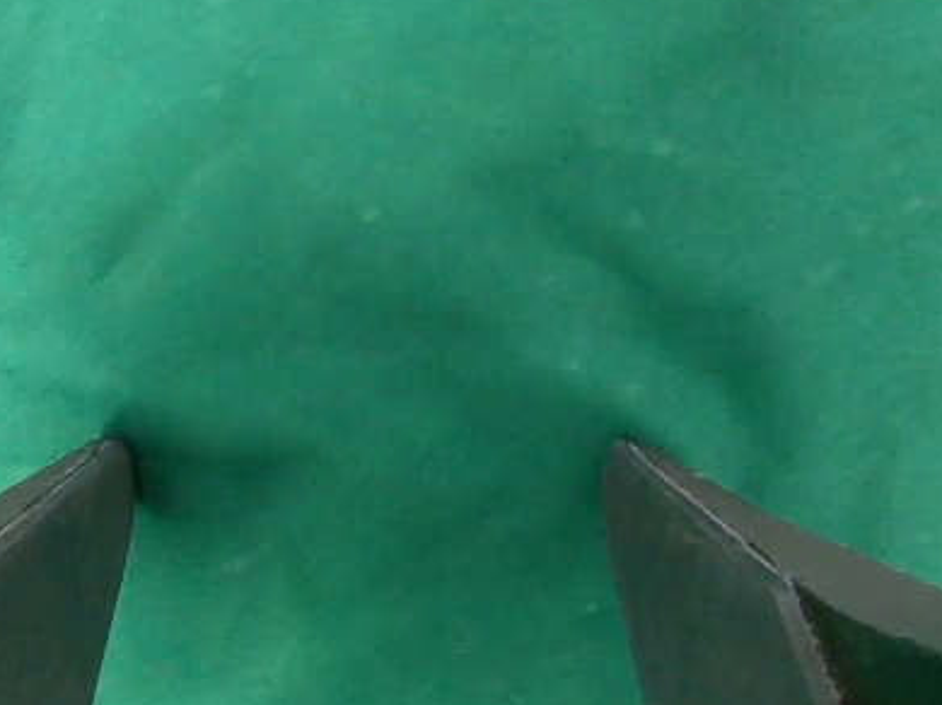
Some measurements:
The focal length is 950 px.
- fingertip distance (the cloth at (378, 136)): 5 cm
